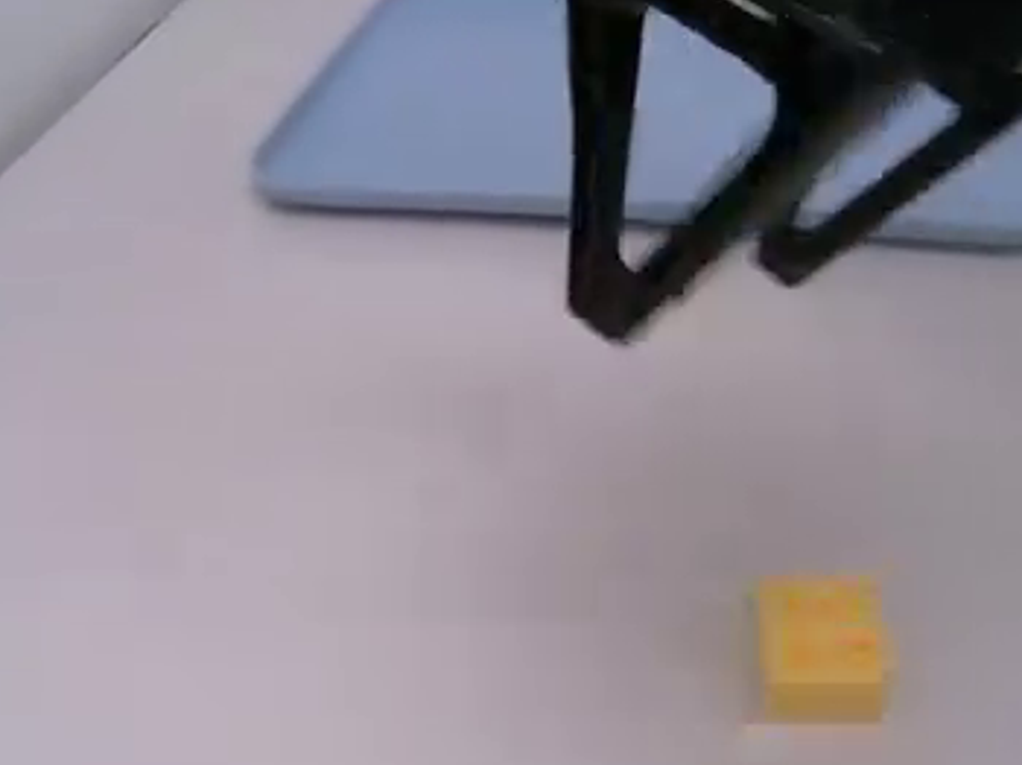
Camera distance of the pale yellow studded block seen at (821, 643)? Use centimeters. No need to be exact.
Somewhere near 31 cm.

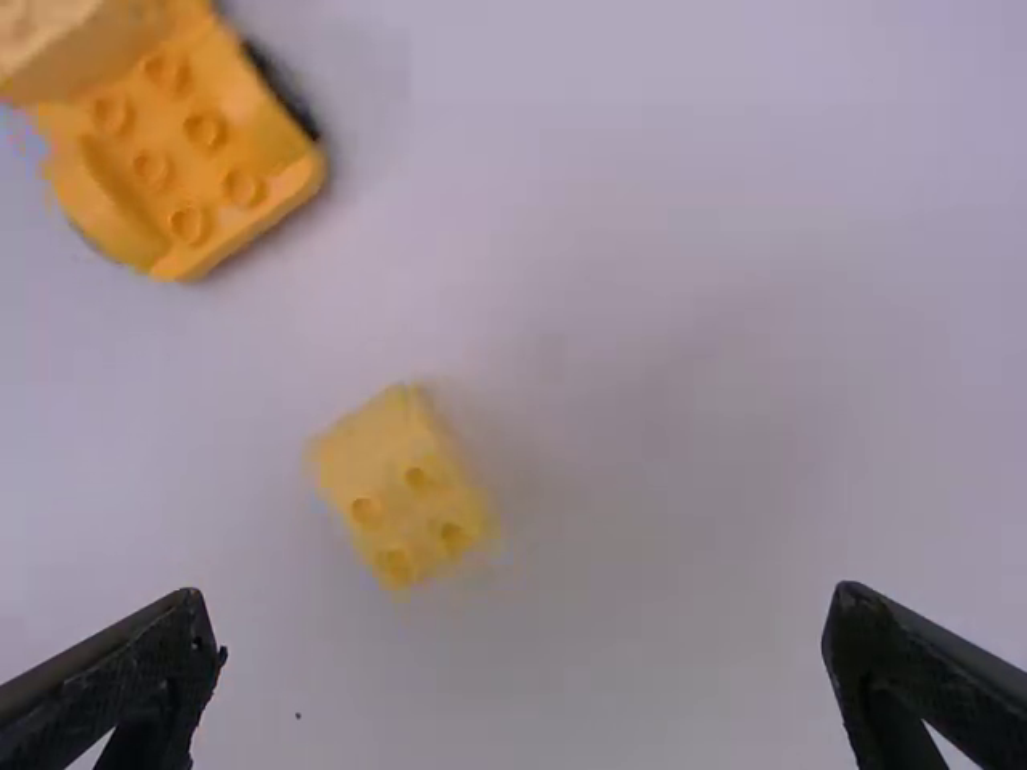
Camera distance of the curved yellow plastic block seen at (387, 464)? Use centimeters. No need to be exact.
Somewhere near 16 cm.

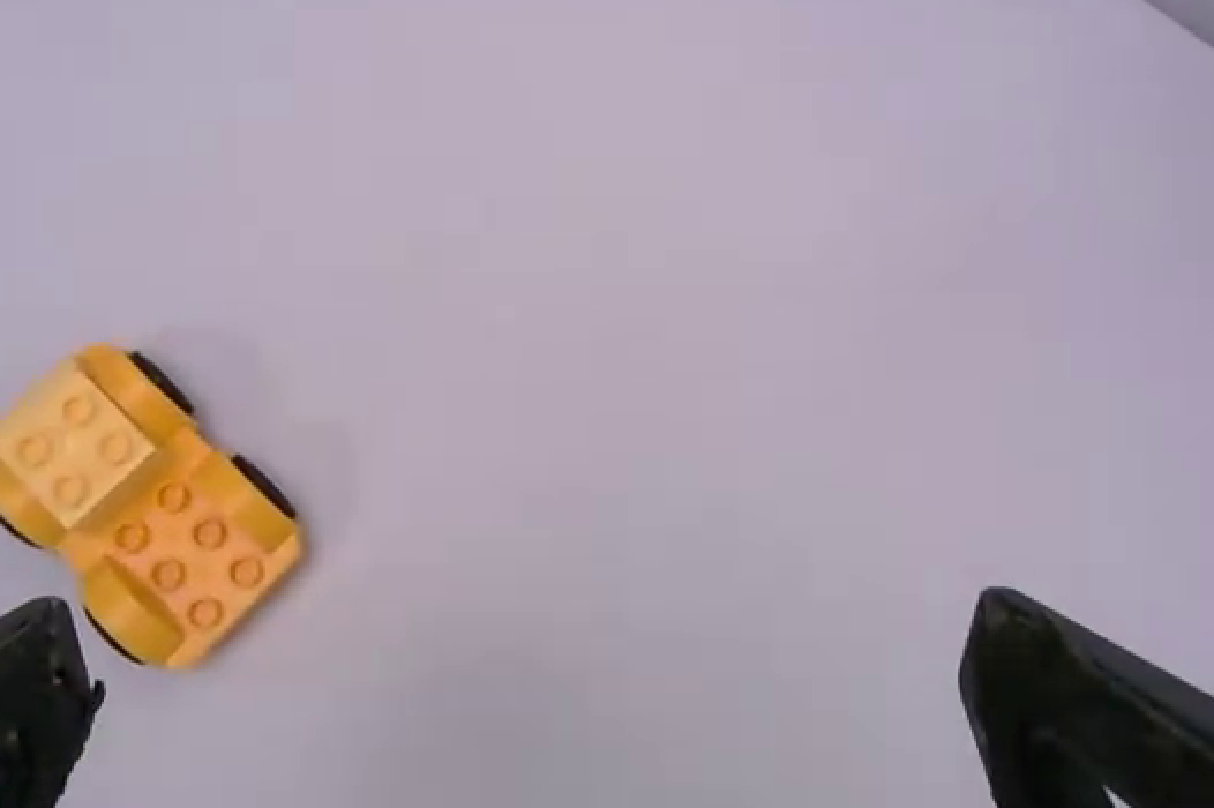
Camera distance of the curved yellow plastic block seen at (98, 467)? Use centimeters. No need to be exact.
Somewhere near 25 cm.

